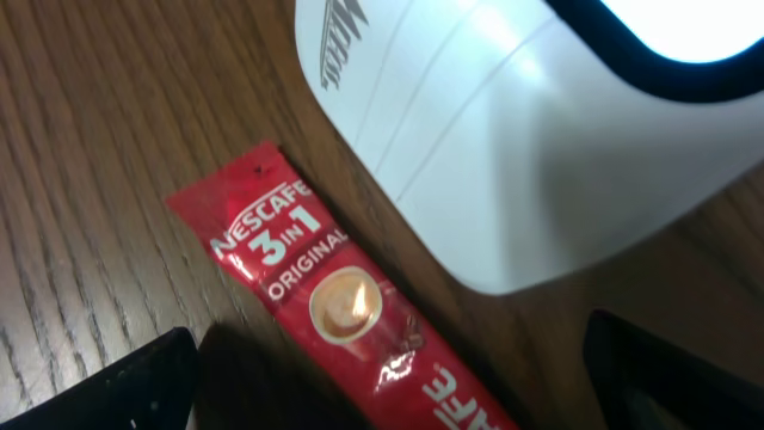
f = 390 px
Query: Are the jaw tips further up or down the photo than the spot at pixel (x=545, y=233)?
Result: down
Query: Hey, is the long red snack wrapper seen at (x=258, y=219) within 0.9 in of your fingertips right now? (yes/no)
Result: no
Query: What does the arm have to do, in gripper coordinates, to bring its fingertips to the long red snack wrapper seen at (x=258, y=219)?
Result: left: 1.3 in, up: 1.0 in and forward: 0.9 in
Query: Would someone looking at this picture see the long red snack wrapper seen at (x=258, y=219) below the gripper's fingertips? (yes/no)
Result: no
